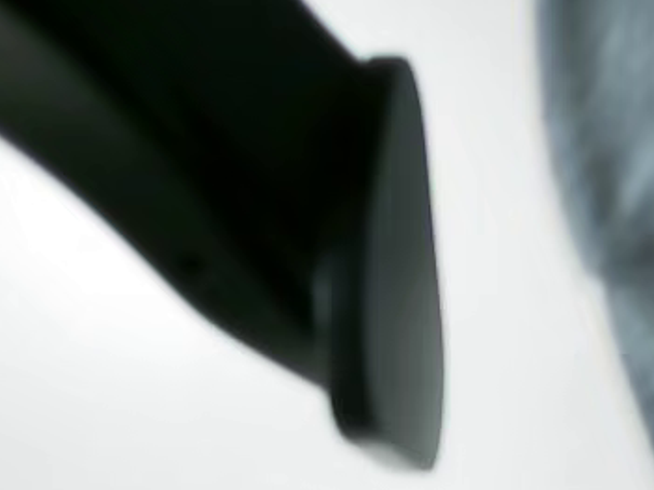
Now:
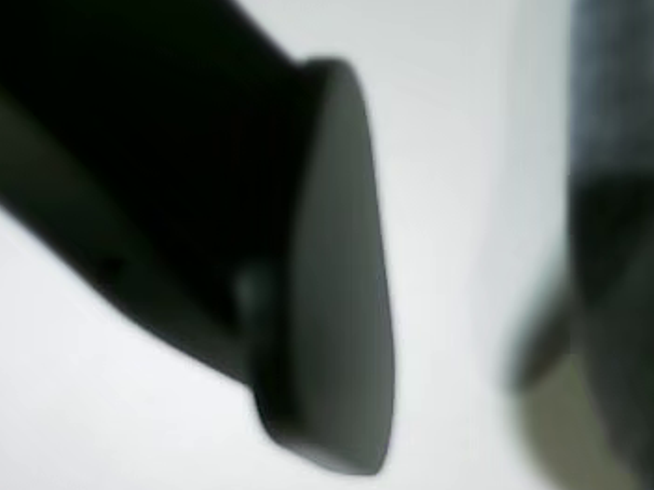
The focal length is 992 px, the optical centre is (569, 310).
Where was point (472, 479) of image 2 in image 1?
[507, 282]
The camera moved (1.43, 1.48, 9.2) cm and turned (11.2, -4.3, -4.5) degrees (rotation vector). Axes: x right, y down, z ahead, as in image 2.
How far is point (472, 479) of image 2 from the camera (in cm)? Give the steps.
Match in image 1: (507, 282)
Lens distortion: small
Without the rotation = (507, 282) rotated by (-11.2, 4.3, 4.5) degrees = (576, 475)
Shift in x = 576 - 472 = 104 px
Pixels from centre = 576 - 569 = 7 px
Depth = (focal length · move right - pixels from centre · move ahead) / shift = (992 · 1.43 - 7 · 9.2) / 104 = (1418.56 - 64.4) / 104 = 1354.16 / 104 = 13.0 cm
